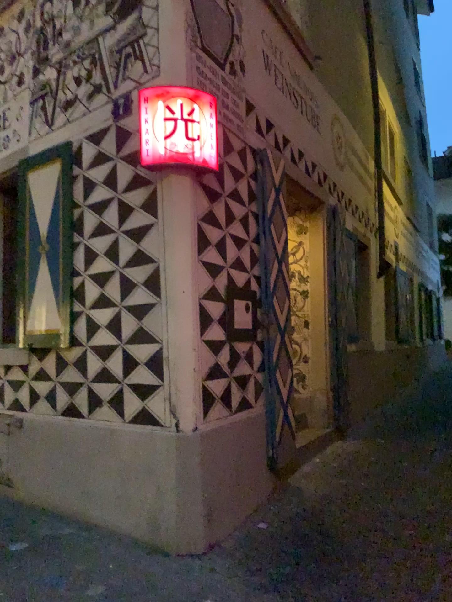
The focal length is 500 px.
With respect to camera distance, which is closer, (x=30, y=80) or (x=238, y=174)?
(x=238, y=174)

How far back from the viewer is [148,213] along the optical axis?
3422 mm

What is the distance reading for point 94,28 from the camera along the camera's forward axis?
387 centimetres

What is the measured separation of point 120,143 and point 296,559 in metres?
2.97

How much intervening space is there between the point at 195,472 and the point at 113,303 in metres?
1.30

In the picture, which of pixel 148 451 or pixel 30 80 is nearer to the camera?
pixel 148 451

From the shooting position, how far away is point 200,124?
3320mm

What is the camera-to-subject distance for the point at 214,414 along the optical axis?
133 inches

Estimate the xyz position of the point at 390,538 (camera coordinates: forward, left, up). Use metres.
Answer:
(3.15, -1.05, -1.55)

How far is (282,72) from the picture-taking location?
16.3 feet

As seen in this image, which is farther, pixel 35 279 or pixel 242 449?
pixel 35 279

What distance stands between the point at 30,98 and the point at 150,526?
3.68 metres

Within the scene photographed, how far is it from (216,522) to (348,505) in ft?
3.56

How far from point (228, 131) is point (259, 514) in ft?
9.31

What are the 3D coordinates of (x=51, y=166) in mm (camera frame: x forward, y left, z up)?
(4086, 1420, 1046)

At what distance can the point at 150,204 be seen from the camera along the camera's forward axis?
343 cm

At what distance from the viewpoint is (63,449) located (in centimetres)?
384

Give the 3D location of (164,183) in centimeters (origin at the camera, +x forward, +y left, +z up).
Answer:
(327, 40, 73)

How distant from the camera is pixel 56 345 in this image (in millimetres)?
3965

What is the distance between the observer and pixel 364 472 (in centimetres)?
442

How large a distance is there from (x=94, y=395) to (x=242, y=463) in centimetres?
119

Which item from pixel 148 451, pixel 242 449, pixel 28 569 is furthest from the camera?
pixel 242 449

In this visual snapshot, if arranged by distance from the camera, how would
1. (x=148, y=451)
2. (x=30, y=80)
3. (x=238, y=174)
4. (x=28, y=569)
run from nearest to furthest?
(x=28, y=569) < (x=148, y=451) < (x=238, y=174) < (x=30, y=80)
